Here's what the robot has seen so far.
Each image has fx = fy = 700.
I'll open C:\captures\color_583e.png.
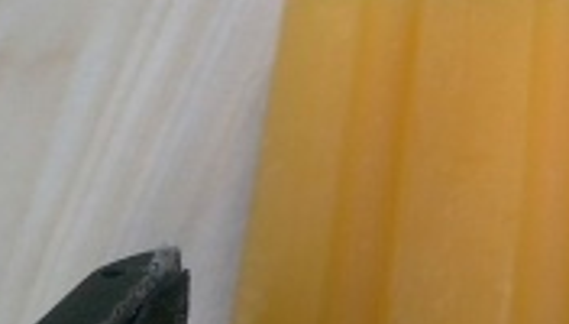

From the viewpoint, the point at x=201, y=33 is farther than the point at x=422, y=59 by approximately 5.2 cm.
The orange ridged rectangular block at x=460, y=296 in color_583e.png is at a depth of 10.7 cm.
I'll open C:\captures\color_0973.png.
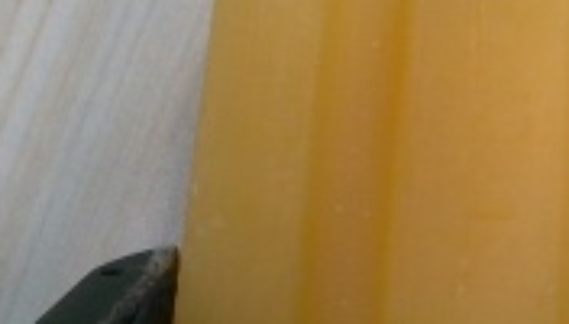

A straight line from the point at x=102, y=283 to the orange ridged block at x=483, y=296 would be 4.5 cm long.
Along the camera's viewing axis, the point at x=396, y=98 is 8.0 cm out.
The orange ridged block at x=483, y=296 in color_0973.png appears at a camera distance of 7.2 cm.
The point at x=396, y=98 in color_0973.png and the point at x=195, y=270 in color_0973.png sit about 3.0 cm from each other.
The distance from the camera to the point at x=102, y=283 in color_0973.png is 8.6 cm.
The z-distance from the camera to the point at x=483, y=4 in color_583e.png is 12.3 cm.
